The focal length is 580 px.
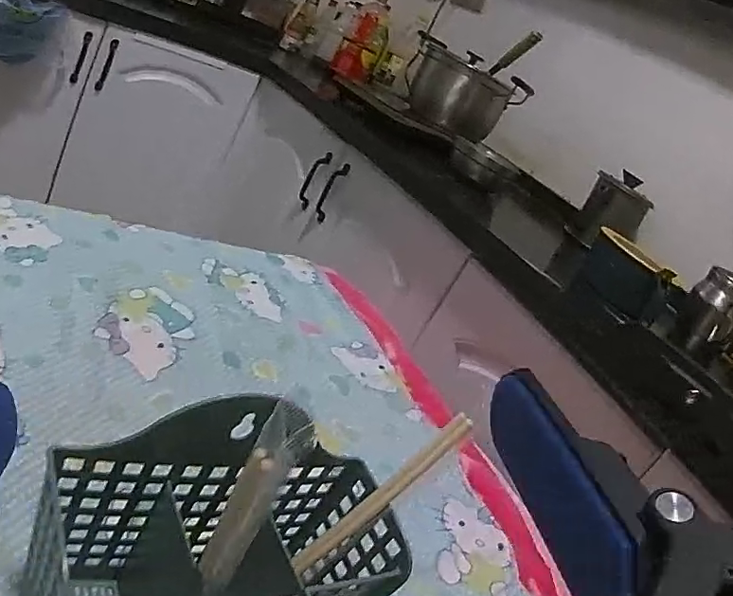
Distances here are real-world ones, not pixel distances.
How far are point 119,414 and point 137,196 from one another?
1.115 m

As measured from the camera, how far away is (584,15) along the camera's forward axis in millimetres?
1317

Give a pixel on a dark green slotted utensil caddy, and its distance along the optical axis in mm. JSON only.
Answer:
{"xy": [160, 558], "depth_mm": 253}

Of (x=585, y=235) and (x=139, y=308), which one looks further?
(x=585, y=235)

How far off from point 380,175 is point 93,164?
2.460 ft

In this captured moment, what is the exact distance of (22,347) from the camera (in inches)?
15.92

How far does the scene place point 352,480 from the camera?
12.79 inches

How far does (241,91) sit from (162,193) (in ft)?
1.103

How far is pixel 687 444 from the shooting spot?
1.774 ft

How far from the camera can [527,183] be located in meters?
1.403

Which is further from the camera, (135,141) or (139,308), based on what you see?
(135,141)

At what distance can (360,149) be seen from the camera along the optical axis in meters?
1.036

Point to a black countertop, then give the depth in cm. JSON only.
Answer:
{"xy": [525, 272], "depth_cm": 73.6}

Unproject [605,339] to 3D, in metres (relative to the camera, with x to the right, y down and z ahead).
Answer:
(0.278, 0.053, 0.635)

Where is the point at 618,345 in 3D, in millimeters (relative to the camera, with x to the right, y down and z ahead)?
(290, 59, 623)

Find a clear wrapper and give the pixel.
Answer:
(257, 505)

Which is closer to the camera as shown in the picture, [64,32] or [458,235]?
[458,235]

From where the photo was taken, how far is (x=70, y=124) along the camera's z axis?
1.193 metres

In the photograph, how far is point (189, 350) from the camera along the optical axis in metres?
0.522

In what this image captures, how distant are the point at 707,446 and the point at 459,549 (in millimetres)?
278
